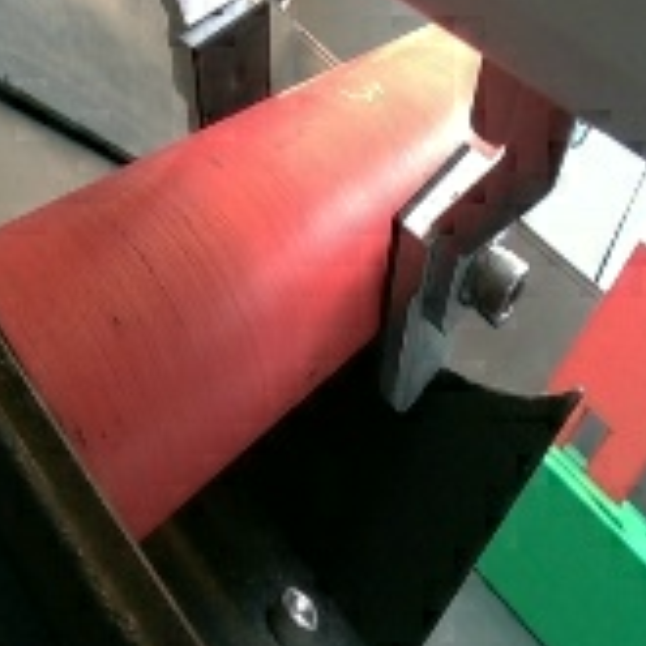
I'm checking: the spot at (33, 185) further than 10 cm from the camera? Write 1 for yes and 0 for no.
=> 1
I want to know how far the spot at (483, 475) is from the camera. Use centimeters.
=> 14.3 cm
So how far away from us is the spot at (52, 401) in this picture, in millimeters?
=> 85 mm
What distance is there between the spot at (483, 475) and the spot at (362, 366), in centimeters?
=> 3.6 cm
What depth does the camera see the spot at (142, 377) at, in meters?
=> 0.092 m
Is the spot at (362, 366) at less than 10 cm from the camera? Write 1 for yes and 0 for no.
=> 0
